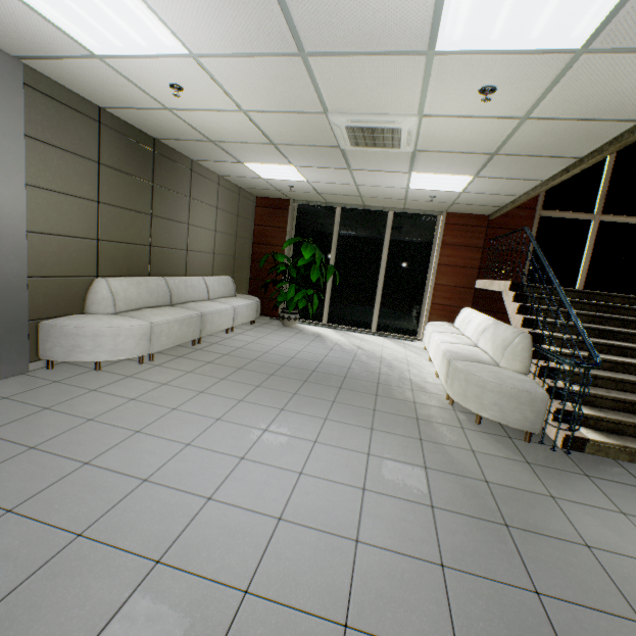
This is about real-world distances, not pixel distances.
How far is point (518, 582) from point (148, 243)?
5.95 meters

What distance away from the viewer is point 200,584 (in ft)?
5.35

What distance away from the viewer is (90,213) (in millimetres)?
4305

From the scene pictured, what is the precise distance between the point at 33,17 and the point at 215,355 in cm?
407

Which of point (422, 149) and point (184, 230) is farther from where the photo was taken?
point (184, 230)

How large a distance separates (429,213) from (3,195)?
7783 mm

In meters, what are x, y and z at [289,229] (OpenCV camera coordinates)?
(-0.78, -2.43, 8.94)

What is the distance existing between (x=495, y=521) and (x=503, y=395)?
162 centimetres

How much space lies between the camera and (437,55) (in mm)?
2468

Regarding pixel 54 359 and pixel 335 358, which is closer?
pixel 54 359

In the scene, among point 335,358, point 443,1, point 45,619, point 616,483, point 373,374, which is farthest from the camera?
point 335,358

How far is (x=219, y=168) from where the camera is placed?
21.5ft

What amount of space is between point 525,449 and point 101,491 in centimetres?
380

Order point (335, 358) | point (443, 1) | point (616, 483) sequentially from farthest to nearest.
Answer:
1. point (335, 358)
2. point (616, 483)
3. point (443, 1)

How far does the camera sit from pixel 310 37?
95.9 inches

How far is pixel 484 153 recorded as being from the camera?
4.23 meters

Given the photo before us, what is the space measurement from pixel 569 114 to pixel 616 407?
3.31 meters

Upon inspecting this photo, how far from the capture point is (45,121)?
3620 mm

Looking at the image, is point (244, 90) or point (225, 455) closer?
point (225, 455)

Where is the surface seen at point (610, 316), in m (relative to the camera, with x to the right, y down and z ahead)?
(4.48, -0.02, 4.99)

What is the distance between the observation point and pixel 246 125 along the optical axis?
4205 mm

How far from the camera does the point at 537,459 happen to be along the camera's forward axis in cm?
322

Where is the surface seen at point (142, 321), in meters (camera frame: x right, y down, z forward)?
(-2.38, 0.04, 4.44)
